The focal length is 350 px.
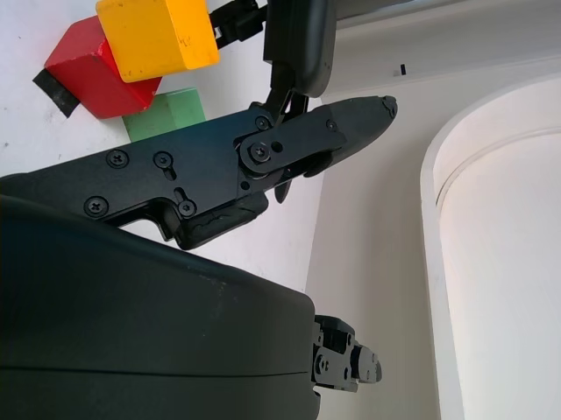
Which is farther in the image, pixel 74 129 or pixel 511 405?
pixel 511 405

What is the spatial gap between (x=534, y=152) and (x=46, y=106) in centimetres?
89.4

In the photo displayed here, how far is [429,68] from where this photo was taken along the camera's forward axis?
3.479 ft

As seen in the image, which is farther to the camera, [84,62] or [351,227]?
[351,227]

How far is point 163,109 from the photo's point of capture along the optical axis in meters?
0.280

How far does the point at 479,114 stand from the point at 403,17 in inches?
27.20

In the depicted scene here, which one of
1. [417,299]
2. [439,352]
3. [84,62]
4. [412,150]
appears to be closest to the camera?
[84,62]

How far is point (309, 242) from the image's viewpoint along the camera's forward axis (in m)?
0.798

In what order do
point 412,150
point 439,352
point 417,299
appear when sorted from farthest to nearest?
point 412,150
point 417,299
point 439,352

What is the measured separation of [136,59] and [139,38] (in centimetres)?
1.3

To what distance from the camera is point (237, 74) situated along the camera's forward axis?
0.493 metres

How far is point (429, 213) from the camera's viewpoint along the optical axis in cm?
61.1

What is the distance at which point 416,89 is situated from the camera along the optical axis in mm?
1019

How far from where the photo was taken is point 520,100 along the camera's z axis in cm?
76.7

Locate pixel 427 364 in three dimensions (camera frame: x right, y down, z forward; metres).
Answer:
(0.236, 0.260, 0.580)

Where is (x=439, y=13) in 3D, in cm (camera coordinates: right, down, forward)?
(54.2, -70.7, 121.9)

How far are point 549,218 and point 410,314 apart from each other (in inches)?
13.15

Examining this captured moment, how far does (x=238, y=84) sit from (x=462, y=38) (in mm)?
937

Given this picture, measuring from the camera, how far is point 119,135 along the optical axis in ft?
0.934

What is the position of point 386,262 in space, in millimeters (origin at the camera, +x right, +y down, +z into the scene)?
(205, 106, 718)

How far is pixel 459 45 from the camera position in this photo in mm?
1077

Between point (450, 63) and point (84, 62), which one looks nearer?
point (84, 62)
